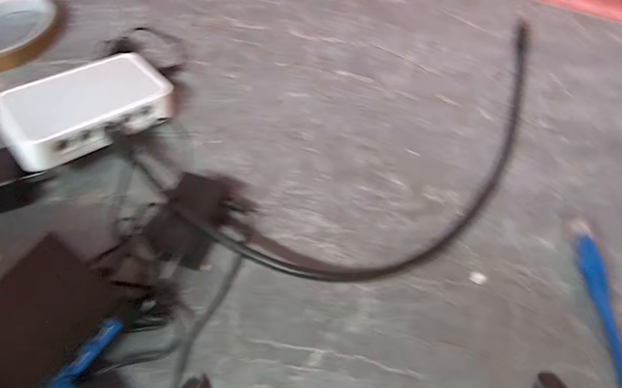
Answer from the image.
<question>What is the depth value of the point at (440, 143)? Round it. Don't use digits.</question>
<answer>thirty-seven centimetres</answer>
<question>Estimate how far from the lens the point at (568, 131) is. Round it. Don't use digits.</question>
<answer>thirty-six centimetres</answer>
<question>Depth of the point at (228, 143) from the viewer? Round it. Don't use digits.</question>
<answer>thirty-nine centimetres</answer>
